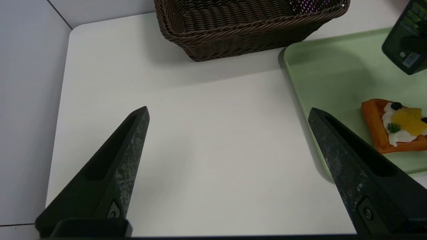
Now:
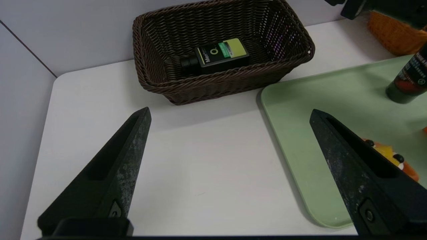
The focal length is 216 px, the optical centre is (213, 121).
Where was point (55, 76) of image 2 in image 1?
[71, 27]
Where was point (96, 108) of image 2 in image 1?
[113, 61]
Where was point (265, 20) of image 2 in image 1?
out of view
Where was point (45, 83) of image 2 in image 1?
[61, 35]
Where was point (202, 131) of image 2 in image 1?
[222, 88]
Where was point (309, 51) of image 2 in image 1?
[343, 4]
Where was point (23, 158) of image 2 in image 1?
[45, 108]
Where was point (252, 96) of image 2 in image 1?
[274, 55]
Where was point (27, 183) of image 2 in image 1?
[51, 132]
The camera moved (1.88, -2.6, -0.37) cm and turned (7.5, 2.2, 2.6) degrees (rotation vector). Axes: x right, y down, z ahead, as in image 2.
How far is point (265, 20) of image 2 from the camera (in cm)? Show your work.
In image 1: out of view, so can't triangulate
Depth by eye ≈ 46.0 cm
